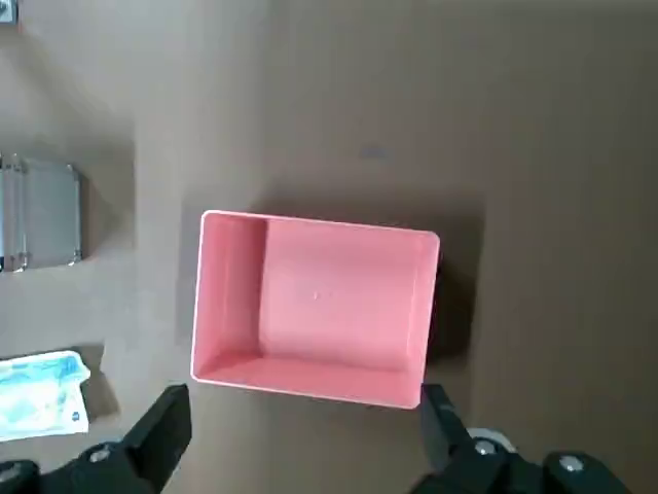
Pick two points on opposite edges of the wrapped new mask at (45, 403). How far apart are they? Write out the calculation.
Physical size ≈ 14.2 cm
Endpoints: (45, 352), (45, 435)
Size in pixels = 435 − 352 = 83 px
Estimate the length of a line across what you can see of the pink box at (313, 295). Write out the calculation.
Physical size ≈ 25.8 cm
Endpoints: (304, 395), (321, 221)
Size in pixels = √((321 − 304)² + (395 − 221)²) = 175 px
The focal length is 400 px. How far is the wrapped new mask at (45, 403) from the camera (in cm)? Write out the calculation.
Depth = focal length × physical size / size in pixels = 400 × 14.2 / 83 = 68.4 cm
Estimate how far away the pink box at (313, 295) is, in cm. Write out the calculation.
Depth = focal length × physical size / size in pixels = 400 × 25.8 / 175 = 59.0 cm
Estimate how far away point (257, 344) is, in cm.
64.6
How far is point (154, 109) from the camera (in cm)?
63.4
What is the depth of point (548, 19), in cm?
58.1
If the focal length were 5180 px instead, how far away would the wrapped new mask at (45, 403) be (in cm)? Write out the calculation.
Depth = focal length × physical size / size in pixels = 5180 × 14.2 / 83 = 886.2 cm
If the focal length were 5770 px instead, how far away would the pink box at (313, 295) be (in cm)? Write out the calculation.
Depth = focal length × physical size / size in pixels = 5770 × 25.8 / 175 = 850.7 cm
